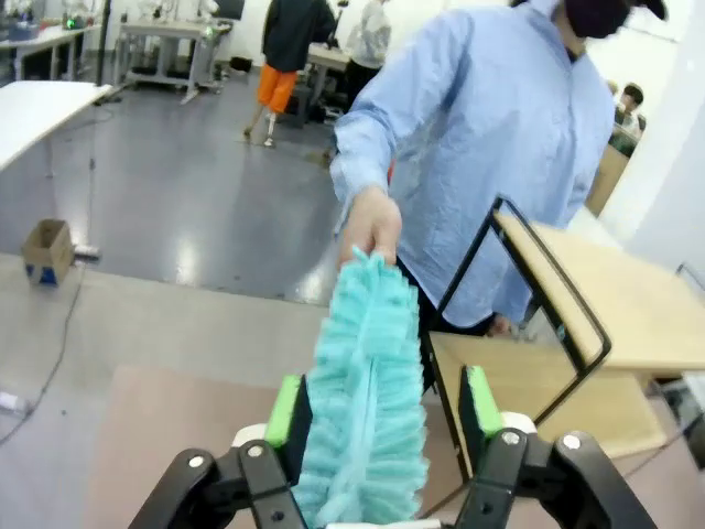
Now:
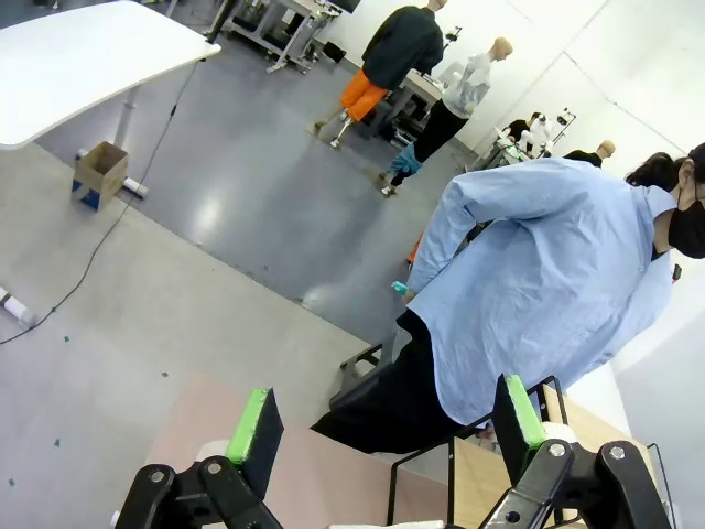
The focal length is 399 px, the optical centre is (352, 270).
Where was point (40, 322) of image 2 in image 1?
[35, 406]
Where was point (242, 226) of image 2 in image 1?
[202, 248]
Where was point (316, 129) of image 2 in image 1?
[246, 136]
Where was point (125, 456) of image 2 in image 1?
hidden
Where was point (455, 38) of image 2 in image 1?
[346, 3]
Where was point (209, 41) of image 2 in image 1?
[98, 85]
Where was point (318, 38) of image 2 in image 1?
[220, 56]
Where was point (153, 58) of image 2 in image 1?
[47, 116]
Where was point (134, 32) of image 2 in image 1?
[26, 102]
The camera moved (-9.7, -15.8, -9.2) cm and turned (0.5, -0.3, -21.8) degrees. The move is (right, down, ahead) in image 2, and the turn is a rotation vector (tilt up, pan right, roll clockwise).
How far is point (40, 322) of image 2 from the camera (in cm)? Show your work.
Same point in image 1: (35, 406)
Lens distortion: too large to triangulate
Depth ≈ 120.8 cm
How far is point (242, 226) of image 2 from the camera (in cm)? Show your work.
Same point in image 1: (202, 248)
Lens distortion: too large to triangulate
Depth ≈ 222.0 cm
